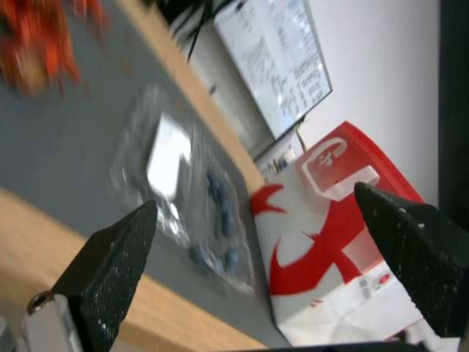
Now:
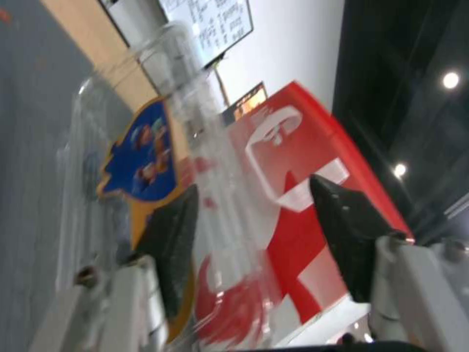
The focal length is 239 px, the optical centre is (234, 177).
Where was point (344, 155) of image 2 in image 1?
[378, 164]
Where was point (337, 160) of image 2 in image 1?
[370, 166]
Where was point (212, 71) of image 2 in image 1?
[294, 134]
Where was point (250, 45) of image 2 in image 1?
[331, 104]
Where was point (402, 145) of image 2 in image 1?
out of view
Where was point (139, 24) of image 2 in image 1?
[230, 105]
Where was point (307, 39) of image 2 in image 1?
[394, 88]
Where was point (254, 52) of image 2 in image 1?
[335, 110]
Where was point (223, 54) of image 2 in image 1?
[303, 117]
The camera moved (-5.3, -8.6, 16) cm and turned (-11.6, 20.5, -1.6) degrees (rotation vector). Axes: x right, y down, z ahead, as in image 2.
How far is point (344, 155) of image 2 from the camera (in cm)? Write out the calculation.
Same point in image 1: (378, 164)
Lens distortion: small, but non-square pixels can throw off triangulation
Depth ≈ 33.0 cm
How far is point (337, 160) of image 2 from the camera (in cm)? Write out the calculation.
Same point in image 1: (370, 166)
Lens distortion: small
Corrected for the turn = (370, 166) rotated by (11.6, -20.5, 1.6) degrees = (275, 123)
Disparity in x = 275 − 337 = -62 px
Pixels from centre = 275 − 234 = 41 px
Depth = (focal length × move right − pixels from centre × move ahead) / disparity = (239 × (-5.3) − 41 × 16) / (-62) = (-1266.7 − 656) / (-62) = -1922.7 / (-62) = 31.0 cm
